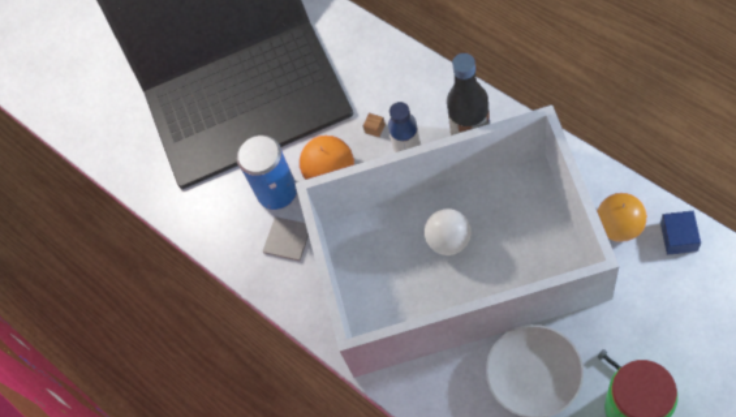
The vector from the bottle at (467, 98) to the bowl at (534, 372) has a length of 0.4 meters.
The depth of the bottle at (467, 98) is 1.4 meters.
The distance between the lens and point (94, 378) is 2.4 meters.
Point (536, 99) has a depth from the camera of 2.5 meters.
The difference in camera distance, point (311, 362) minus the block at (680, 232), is 0.9 meters.
